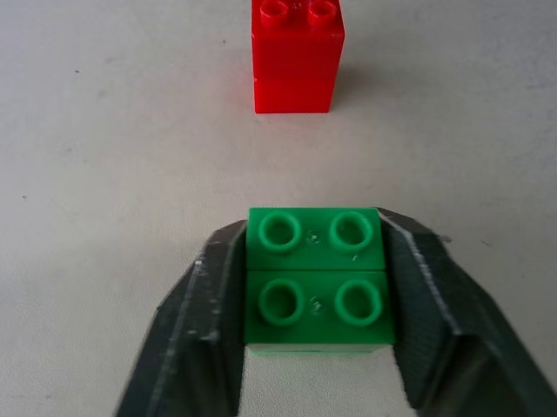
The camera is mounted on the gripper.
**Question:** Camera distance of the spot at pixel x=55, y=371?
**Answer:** In camera coordinates, the spot at pixel x=55, y=371 has a depth of 10cm.

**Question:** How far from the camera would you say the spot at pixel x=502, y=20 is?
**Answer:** The z-distance from the camera to the spot at pixel x=502, y=20 is 16cm.

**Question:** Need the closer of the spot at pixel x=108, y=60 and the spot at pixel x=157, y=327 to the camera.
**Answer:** Weighing the spot at pixel x=108, y=60 against the spot at pixel x=157, y=327 for camera distance, the nearer is the spot at pixel x=157, y=327.

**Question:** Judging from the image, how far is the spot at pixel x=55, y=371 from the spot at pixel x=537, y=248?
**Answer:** From the spot at pixel x=55, y=371 to the spot at pixel x=537, y=248 it is 16cm.

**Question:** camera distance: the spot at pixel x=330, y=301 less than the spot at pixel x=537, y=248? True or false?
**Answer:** True

